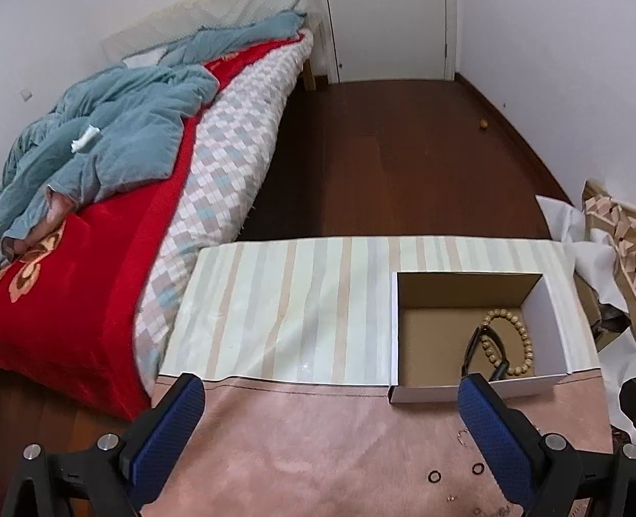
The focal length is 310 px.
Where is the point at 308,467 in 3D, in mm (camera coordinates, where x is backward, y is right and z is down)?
(-263, -12, 208)

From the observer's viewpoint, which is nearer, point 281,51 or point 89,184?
point 89,184

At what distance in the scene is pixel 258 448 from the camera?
0.918ft

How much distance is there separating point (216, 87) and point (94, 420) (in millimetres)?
1125

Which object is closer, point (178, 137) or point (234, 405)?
point (234, 405)

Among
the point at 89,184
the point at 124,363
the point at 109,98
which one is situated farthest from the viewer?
the point at 109,98

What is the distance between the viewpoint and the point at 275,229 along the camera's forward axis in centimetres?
112.4

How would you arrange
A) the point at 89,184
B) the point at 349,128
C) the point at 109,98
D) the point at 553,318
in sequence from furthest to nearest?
1. the point at 349,128
2. the point at 109,98
3. the point at 89,184
4. the point at 553,318

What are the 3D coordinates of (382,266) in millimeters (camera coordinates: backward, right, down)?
(-404, 85, 10)

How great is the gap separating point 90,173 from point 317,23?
1743 millimetres

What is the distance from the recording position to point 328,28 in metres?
1.719

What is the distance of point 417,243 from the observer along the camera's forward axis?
422 mm

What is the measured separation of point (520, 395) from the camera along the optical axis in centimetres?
26.5

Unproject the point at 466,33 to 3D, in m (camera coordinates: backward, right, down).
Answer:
(-1.523, 0.960, -1.539)

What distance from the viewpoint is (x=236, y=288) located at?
1.374ft

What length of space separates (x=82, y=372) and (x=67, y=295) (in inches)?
5.07

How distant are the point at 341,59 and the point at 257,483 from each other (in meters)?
2.358

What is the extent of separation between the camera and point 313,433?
285 mm

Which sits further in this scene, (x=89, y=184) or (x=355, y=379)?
(x=89, y=184)

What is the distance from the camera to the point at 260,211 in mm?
1202

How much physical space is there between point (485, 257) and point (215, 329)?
1.234 feet

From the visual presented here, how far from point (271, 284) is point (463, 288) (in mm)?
243

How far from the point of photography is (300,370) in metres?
0.331
